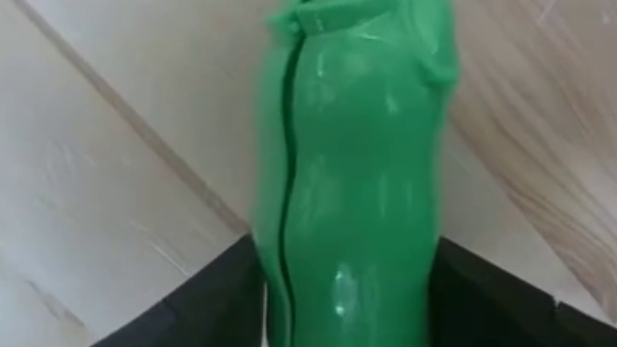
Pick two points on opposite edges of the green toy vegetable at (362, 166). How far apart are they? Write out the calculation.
Real span: about 3.1 cm
Opposite edges: (257, 155), (439, 174)
Apparent span = sqrt((439 - 257)^2 + (174 - 155)^2) = 183 px
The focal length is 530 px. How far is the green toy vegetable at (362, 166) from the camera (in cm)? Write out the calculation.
Distance = focal length * real span / apparent span = 530 * 3.1 / 183 = 9.0 cm
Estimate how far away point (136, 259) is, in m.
0.112
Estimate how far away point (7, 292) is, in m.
0.115
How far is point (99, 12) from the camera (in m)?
0.098
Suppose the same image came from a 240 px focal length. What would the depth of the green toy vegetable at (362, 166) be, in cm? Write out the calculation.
Distance = focal length * real span / apparent span = 240 * 3.1 / 183 = 4.1 cm
